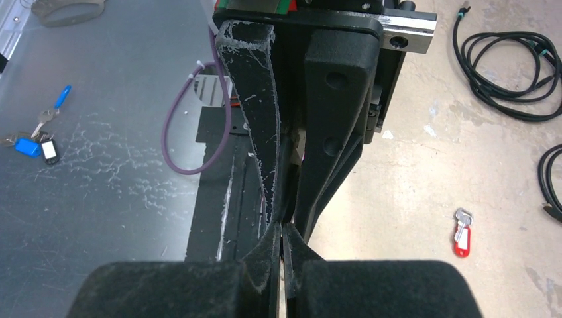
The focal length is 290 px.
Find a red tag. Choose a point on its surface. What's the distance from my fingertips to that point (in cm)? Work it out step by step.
Where the fingertips would meet: at (282, 213), depth ~ 14.8 cm
Red tag: at (461, 248), depth ~ 40.5 cm
Ahead = object depth - fingertip depth = 40.5 - 14.8 = 25.7 cm
Right of the fingertips ~ 25.1 cm
Down from the fingertips ~ 9.6 cm
Distance = sqrt(ahead**2 + right**2 + down**2) = sqrt(25.7**2 + 25.1**2 + 9.6**2) = 37.2 cm
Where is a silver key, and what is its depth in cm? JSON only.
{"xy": [48, 115], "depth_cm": 48.7}
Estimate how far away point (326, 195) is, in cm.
16.2
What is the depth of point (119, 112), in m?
0.49
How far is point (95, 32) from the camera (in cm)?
54.8
